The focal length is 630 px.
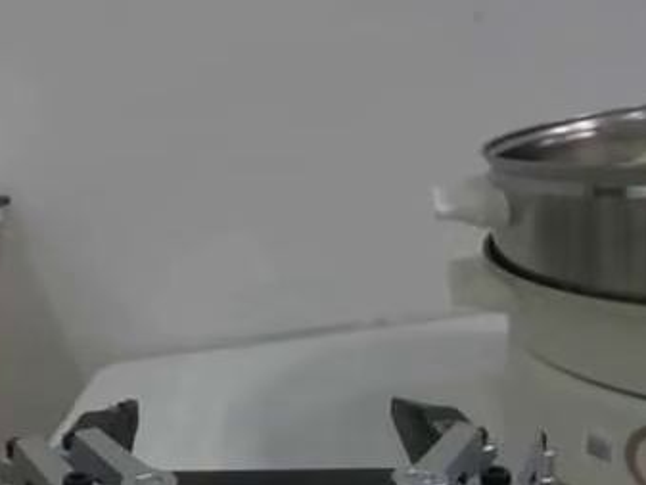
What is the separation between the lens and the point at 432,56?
0.69 metres

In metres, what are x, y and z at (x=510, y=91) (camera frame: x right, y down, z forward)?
(0.193, -0.158, 0.696)

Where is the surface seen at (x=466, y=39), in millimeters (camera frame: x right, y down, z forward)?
(145, -209, 683)

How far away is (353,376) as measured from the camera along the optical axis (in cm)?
62.9

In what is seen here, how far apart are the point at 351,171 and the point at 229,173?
0.14 metres

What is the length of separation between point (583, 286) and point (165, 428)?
0.38m

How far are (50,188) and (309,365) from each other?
35.9cm

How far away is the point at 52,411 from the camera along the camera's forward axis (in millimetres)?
762

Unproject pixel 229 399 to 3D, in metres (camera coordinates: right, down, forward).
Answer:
(-0.093, 0.154, 0.606)

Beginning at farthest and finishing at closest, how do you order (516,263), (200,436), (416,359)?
(416,359) > (200,436) > (516,263)

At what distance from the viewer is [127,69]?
67.5 centimetres

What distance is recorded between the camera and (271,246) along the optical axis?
2.378 ft

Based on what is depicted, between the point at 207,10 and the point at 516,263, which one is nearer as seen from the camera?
the point at 516,263

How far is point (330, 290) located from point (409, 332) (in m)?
0.10

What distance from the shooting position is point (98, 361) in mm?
750

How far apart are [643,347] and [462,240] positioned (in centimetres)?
38.1

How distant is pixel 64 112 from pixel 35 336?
278 millimetres

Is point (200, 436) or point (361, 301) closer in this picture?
point (200, 436)

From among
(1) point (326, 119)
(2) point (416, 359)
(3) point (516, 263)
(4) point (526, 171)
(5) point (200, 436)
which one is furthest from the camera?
(1) point (326, 119)

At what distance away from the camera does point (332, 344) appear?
2.317 feet

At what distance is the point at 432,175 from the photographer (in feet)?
2.34

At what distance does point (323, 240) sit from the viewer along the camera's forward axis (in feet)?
2.38

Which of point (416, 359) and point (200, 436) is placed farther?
point (416, 359)
